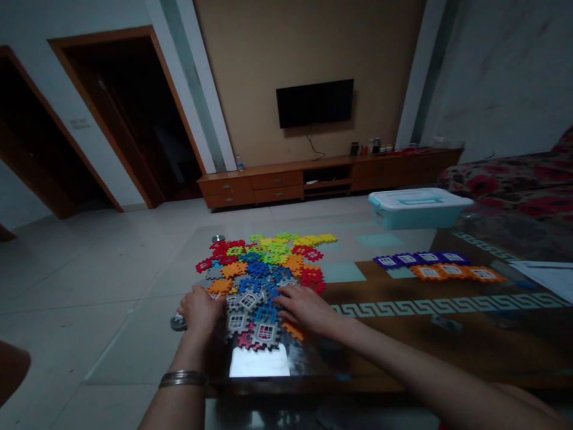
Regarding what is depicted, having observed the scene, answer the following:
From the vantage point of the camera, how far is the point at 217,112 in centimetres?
171.2

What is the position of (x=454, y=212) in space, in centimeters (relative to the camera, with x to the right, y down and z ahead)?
(54.3, -1.2, 70.6)

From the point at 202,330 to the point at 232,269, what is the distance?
0.739ft

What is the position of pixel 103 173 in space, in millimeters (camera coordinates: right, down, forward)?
(-2256, -679, 2019)

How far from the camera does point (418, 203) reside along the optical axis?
69.4 centimetres

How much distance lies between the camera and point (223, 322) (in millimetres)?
369

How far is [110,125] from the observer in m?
1.68

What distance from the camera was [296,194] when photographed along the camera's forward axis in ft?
6.64

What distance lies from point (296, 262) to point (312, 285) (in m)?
0.09

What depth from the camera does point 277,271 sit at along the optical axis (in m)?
0.51

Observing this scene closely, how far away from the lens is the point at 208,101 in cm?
163.0

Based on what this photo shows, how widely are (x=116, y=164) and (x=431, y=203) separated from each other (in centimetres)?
286.5

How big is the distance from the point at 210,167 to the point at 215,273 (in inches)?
75.22

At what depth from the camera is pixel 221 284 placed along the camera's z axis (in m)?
0.47

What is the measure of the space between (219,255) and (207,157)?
1.82 metres

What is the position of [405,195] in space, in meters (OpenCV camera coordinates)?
(0.428, -0.097, 0.761)

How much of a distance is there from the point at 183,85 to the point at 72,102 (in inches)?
46.64

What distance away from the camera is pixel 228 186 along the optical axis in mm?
1803
